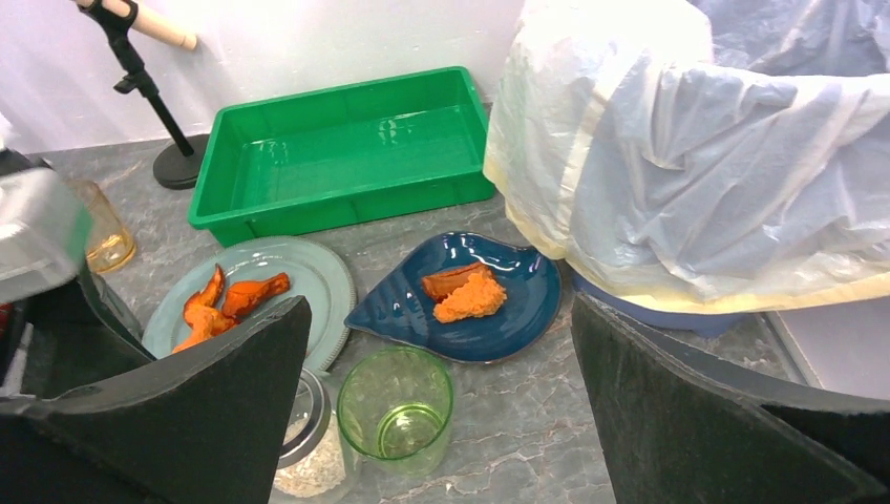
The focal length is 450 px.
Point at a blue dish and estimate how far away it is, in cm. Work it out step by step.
Pixel: (394, 314)
Opposite edges: (385, 278), (553, 318)
Apparent size = √((553 − 385)² + (318 − 278)²) = 173 px
Physical size ≈ 17.3 cm
Distance = focal length × physical size / apparent size = 450 × 17.3 / 173 = 45.0 cm
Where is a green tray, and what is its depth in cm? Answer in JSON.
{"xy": [360, 152], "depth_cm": 66.0}
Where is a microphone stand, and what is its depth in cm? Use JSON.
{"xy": [177, 162], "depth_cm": 66.3}
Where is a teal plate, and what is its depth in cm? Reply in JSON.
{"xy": [260, 257], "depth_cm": 52.5}
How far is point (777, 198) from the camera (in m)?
0.250
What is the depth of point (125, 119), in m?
0.718
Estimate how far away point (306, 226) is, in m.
0.547
